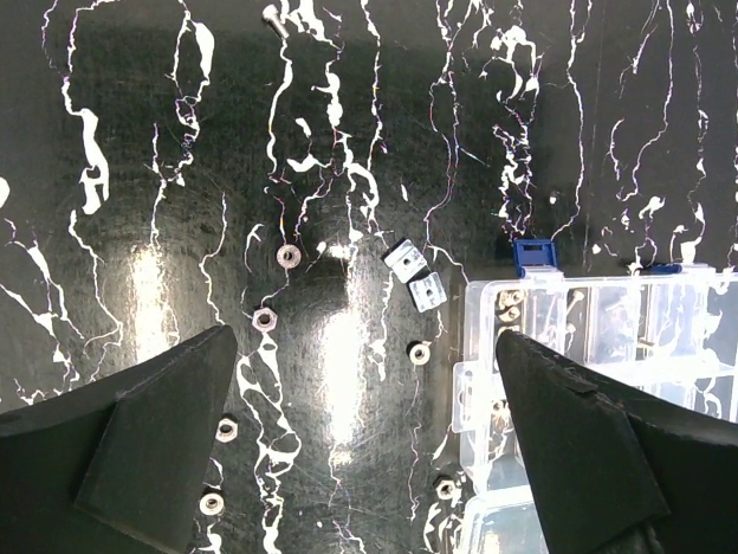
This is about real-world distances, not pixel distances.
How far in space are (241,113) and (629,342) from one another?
0.992 ft

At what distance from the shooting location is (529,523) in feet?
1.077

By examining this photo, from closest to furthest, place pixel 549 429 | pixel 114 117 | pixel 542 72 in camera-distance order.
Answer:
pixel 549 429, pixel 114 117, pixel 542 72

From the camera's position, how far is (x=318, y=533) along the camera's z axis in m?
0.290

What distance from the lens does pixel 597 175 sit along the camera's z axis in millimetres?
308

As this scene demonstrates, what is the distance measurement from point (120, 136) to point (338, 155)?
0.115 meters

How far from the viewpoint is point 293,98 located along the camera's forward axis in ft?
0.840

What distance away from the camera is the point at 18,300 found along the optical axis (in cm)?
23.6

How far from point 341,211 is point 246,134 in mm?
67

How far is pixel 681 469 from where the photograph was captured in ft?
0.204

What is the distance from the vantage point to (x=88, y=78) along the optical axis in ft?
0.760

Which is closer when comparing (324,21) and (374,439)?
(324,21)

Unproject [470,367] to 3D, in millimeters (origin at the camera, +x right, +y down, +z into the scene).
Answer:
(58, 52, 262)

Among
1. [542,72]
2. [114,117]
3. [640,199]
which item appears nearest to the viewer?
[114,117]

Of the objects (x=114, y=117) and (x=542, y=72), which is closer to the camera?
(x=114, y=117)

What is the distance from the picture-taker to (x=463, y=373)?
264 millimetres

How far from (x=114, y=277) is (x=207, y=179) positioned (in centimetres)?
7.2

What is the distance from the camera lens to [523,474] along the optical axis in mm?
305

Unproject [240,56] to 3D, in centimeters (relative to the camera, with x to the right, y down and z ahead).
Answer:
(-6.9, -11.8, 24.7)

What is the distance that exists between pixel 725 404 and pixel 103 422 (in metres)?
0.416

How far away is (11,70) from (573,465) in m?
0.288

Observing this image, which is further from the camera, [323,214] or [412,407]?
[412,407]

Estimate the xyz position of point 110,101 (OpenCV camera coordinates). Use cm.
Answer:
(-13.2, -9.0, 23.5)
